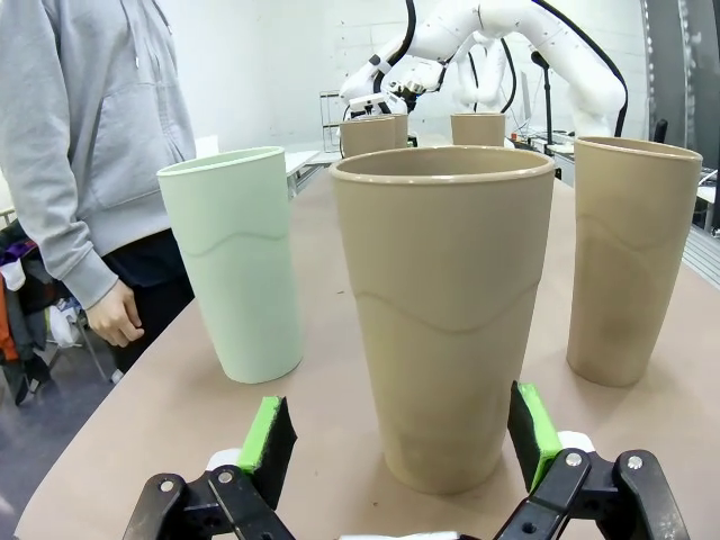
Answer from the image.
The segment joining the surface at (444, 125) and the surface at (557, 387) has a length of 3259 millimeters.
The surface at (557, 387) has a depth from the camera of 246 millimeters.
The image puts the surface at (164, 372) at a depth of 307 millimeters.
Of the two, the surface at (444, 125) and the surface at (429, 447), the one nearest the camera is the surface at (429, 447).
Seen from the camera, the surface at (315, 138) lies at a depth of 3707 millimeters.
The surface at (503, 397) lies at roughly 160 millimeters from the camera.
